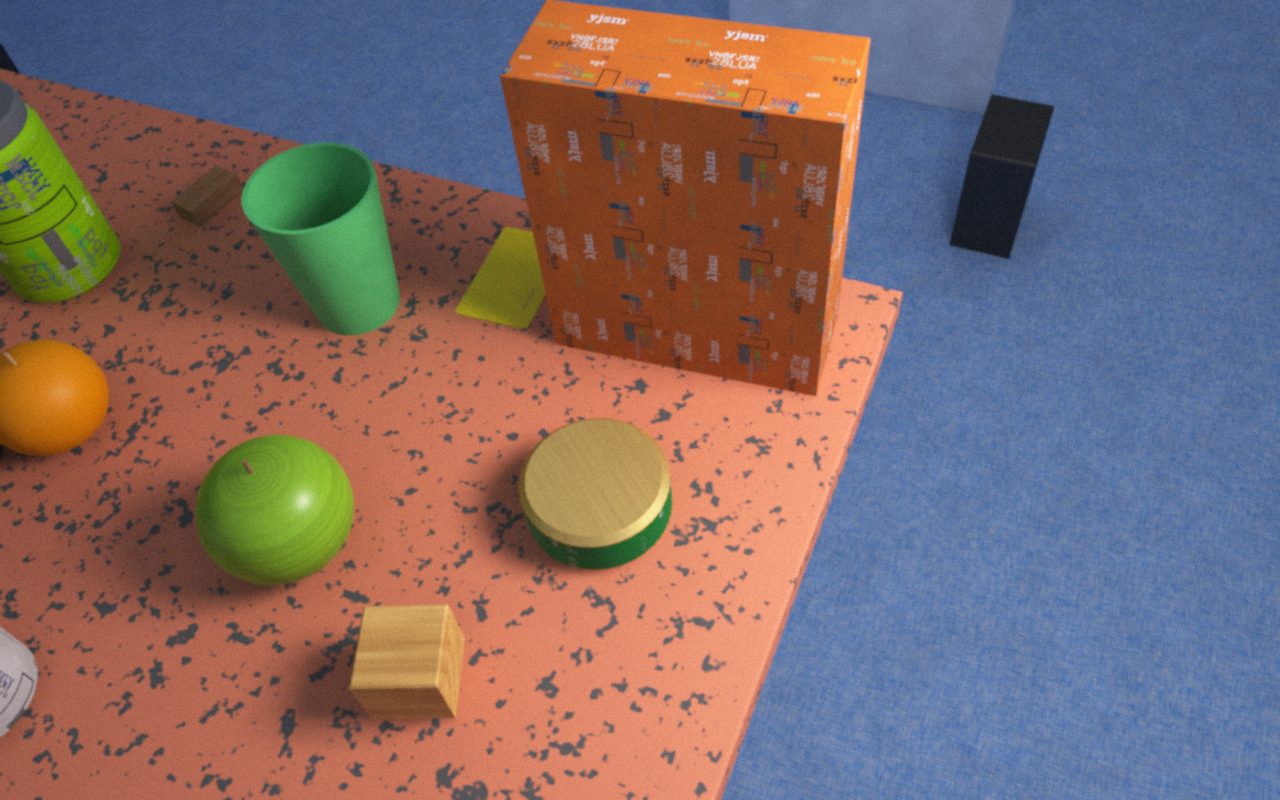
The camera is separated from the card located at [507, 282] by 72.7 centimetres.
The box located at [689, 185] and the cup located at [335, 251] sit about 23.0 centimetres from each other.
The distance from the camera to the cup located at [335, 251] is 63.7 centimetres.
